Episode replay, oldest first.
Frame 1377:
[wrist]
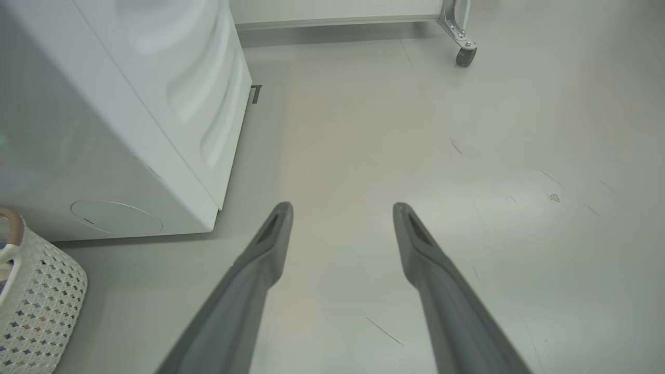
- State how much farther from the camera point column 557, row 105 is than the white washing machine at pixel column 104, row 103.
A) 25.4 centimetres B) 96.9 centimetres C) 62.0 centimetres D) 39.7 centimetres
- D
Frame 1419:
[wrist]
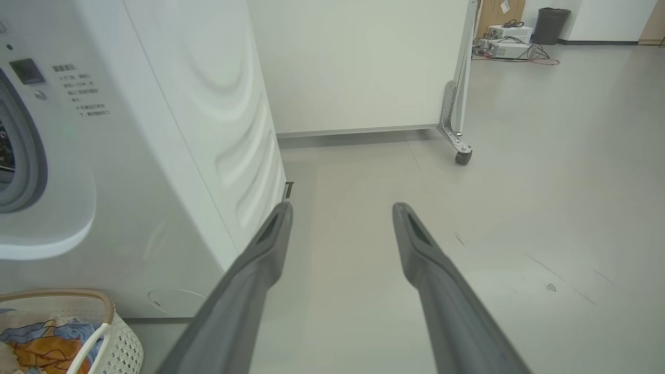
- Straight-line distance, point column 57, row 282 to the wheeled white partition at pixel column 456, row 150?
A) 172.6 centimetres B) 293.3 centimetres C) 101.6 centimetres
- C
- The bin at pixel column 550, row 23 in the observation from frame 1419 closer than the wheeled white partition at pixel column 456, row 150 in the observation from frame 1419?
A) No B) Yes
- A
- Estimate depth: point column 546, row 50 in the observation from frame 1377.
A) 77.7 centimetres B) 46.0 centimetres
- A
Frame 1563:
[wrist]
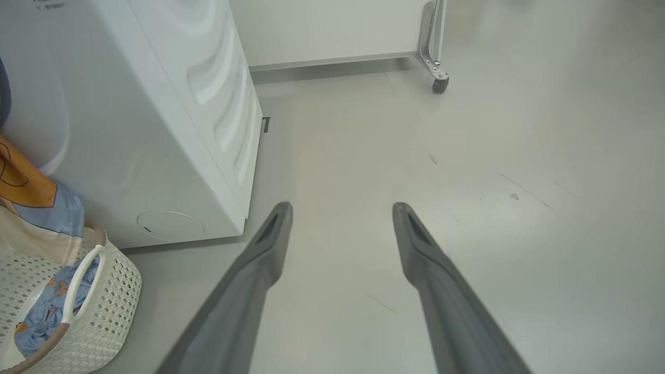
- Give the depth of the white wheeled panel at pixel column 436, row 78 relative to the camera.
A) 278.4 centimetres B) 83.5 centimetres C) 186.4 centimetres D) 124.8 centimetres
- B
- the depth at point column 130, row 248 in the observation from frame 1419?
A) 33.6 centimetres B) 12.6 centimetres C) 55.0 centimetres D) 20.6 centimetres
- A
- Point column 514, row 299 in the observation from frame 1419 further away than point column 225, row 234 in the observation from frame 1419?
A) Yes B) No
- A
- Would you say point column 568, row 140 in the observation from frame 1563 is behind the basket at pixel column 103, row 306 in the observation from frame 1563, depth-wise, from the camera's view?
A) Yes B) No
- A
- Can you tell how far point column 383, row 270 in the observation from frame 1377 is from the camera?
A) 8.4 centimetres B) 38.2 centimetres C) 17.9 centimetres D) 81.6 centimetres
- B
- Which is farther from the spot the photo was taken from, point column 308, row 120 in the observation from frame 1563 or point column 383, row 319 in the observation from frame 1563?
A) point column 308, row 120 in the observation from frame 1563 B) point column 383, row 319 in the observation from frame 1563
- A
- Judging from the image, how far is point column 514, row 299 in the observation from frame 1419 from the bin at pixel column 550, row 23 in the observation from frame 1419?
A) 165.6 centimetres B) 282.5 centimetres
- B
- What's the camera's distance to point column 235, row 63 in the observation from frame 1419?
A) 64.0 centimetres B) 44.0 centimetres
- B
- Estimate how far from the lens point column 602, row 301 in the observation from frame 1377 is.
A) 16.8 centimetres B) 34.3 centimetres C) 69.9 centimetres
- B
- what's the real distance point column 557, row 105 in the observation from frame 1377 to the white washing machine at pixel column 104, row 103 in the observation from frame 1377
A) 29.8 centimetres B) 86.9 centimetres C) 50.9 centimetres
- B
